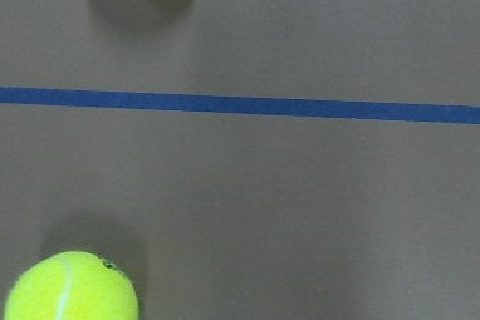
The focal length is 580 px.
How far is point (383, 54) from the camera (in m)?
0.33
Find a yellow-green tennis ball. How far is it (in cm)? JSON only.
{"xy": [70, 308], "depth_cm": 28.4}
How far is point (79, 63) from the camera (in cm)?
35.0
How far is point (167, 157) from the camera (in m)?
0.34
